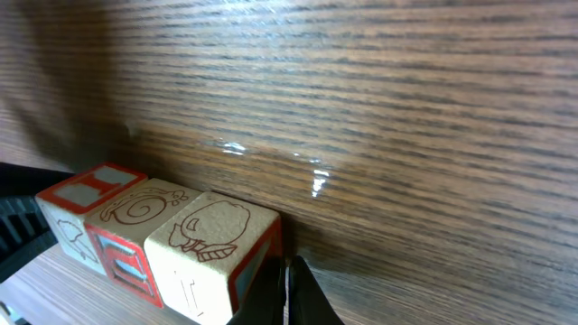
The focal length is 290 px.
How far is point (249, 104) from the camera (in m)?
0.082
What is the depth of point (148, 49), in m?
0.090
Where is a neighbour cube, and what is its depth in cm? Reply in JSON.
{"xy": [208, 248], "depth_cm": 8.1}
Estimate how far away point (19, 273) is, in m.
0.332
